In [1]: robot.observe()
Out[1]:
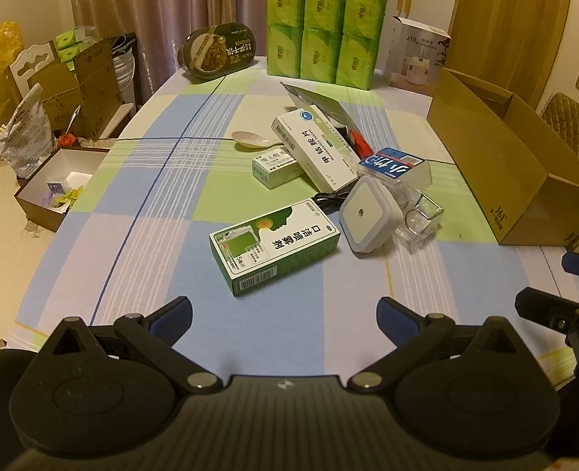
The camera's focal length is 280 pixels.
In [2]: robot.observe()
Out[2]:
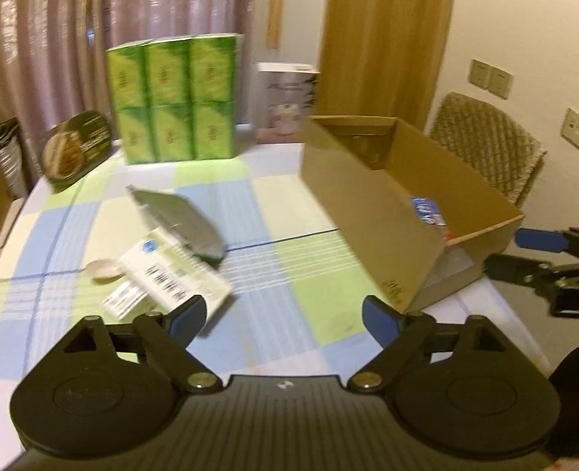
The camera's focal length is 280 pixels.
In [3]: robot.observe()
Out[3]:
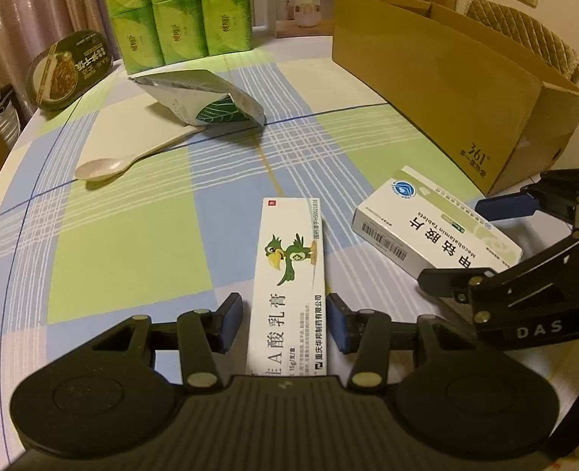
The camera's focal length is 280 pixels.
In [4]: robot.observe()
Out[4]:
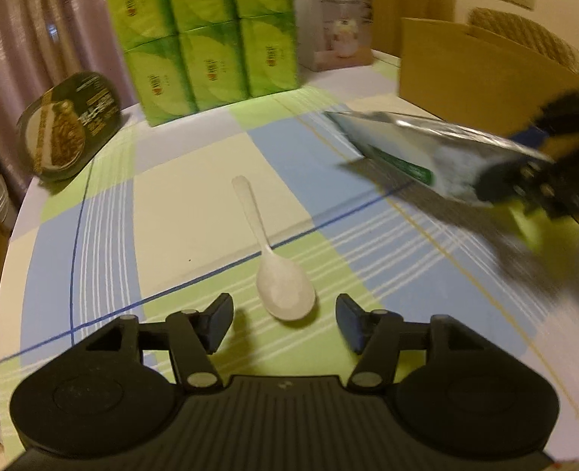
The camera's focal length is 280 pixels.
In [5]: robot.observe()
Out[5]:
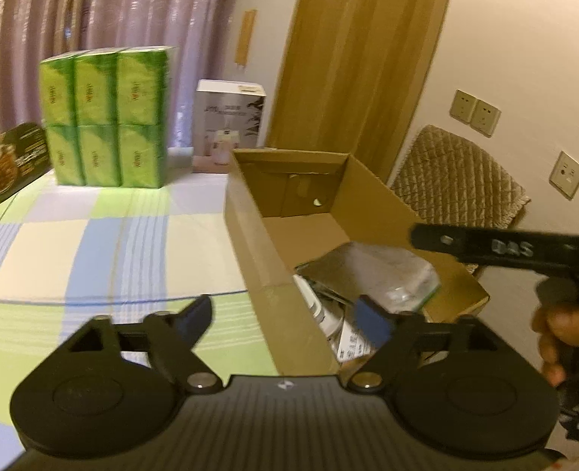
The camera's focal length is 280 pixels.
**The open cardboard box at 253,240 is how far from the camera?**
Approx. 30.3 centimeters

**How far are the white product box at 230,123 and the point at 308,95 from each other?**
Approx. 28.0 centimeters

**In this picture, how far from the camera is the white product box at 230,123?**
Approx. 51.3 centimeters

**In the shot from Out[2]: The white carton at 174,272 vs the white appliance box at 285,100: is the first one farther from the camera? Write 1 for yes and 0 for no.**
0

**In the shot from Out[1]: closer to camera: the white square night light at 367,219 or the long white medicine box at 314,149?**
The white square night light

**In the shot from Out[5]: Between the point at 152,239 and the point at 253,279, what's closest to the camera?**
The point at 253,279

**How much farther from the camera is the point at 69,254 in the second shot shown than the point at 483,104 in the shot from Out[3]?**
15.0 centimeters

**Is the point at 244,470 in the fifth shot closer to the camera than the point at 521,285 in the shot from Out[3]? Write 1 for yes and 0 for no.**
1

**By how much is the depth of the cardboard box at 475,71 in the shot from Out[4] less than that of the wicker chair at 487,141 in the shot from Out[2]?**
44.0 centimeters

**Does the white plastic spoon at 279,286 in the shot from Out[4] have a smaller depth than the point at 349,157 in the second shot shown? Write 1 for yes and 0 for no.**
1

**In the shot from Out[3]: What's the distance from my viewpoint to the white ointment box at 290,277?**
Approx. 14.8 centimeters

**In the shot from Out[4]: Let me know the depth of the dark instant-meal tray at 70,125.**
Approx. 28.5 centimeters

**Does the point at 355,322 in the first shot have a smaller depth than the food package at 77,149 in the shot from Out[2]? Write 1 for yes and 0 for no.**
1

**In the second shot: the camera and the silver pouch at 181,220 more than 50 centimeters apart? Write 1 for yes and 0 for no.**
0

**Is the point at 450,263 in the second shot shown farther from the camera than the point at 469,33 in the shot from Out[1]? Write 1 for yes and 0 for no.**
0

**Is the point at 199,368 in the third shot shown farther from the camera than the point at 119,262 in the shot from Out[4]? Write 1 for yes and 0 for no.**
0

